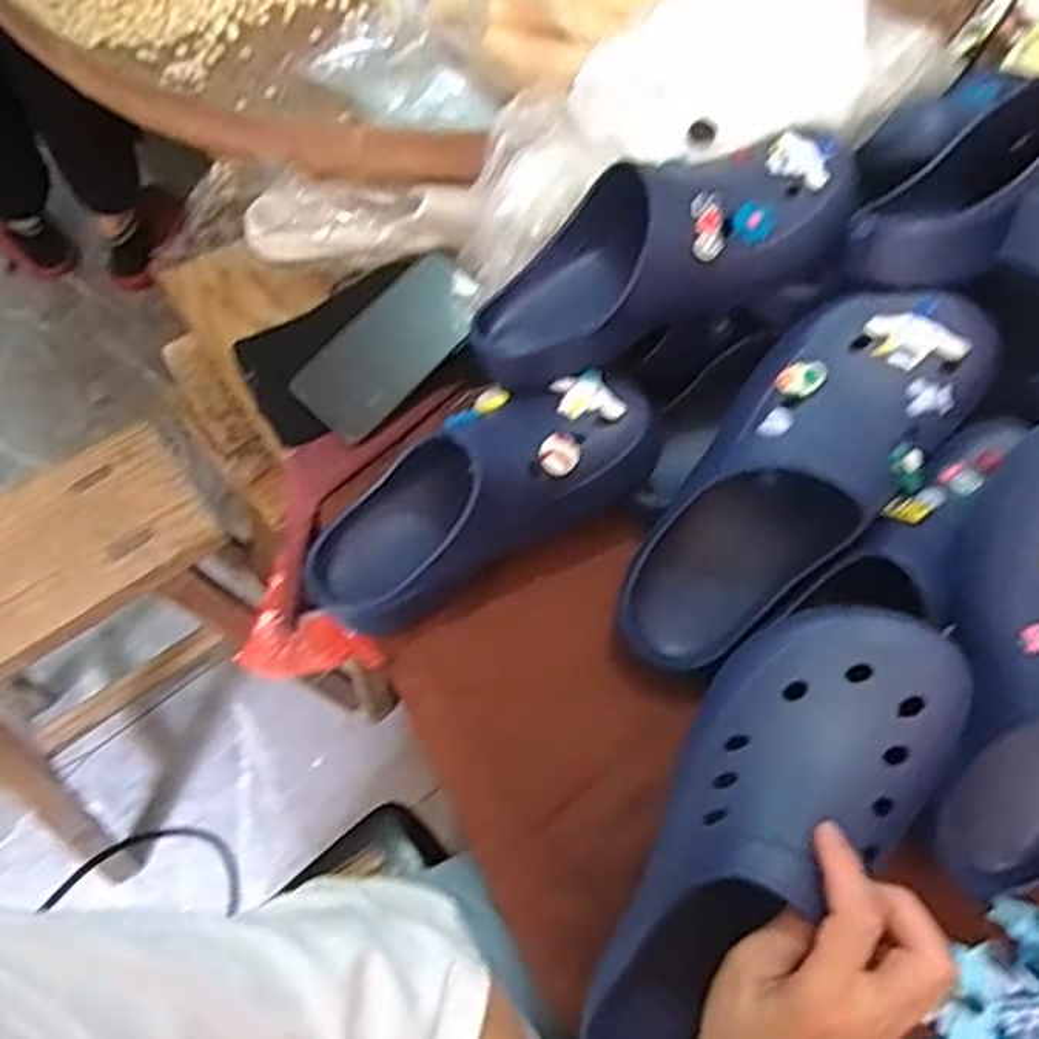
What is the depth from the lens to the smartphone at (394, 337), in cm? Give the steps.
Opposite edges: (318, 420), (466, 274)
Physical size across the line of sight: about 16.5 cm
Size in pixels = sqrt((466 - 318)^2 + (420 - 274)^2) = 208 px
Focal length: about 870 px
Distance = focal length * physical size / size in pixels = 870 * 16.5 / 208 = 69.0 cm
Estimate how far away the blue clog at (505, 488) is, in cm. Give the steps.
Opposite edges: (307, 599), (647, 398)
Physical size across the line of sight: about 27.2 cm
Size in pixels = sqrt((647 - 307)^2 + (599 - 398)^2) = 395 px
Distance = focal length * physical size / size in pixels = 870 * 27.2 / 395 = 59.9 cm
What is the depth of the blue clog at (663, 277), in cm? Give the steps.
Opposite edges: (481, 306), (858, 199)
Physical size across the line of sight: about 27.1 cm
Size in pixels = sqrt((858 - 481)^2 + (306 - 199)^2) = 392 px
Distance = focal length * physical size / size in pixels = 870 * 27.1 / 392 = 60.1 cm
